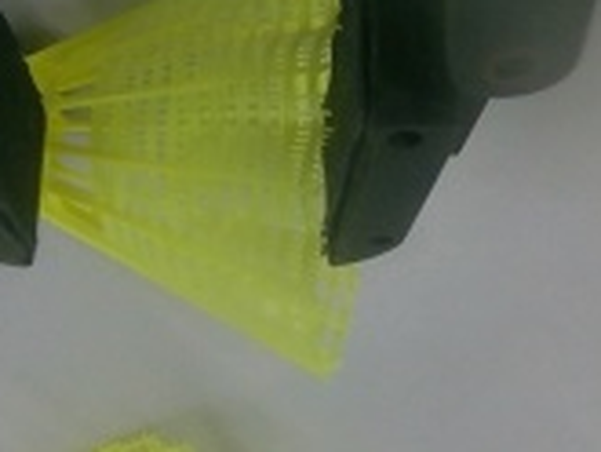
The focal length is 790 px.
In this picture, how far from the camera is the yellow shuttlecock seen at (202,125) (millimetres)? about 92 millimetres
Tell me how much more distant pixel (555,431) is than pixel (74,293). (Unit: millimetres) about 27 millimetres
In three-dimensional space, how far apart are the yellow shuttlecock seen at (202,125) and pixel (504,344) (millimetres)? about 103 millimetres
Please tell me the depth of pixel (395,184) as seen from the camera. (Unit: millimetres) about 79 millimetres
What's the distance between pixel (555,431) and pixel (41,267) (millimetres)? about 121 millimetres
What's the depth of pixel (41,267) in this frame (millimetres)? about 155 millimetres
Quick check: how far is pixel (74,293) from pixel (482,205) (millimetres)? about 83 millimetres
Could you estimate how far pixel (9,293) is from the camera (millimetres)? about 158 millimetres
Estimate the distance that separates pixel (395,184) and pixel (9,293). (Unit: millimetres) about 106 millimetres
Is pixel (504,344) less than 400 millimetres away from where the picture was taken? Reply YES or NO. YES
